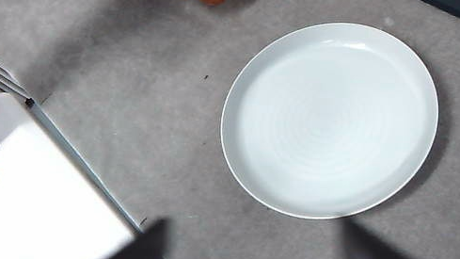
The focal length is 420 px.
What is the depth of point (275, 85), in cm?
40.8
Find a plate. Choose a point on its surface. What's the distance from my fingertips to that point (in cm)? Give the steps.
Where the fingertips would meet: at (255, 228), depth ≈ 12.3 cm
Plate: at (331, 113), depth ≈ 37.7 cm
Ahead = object depth − fingertip depth = 37.7 − 12.3 = 25.4 cm
Right of the fingertips ≈ 7.0 cm
Down from the fingertips ≈ -4.2 cm
Distance = √(ahead² + right² + down²) = √(25.4² + 7.0² + (-4.2)²) = 26.7 cm
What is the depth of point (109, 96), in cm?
48.2
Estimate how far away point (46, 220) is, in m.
0.435
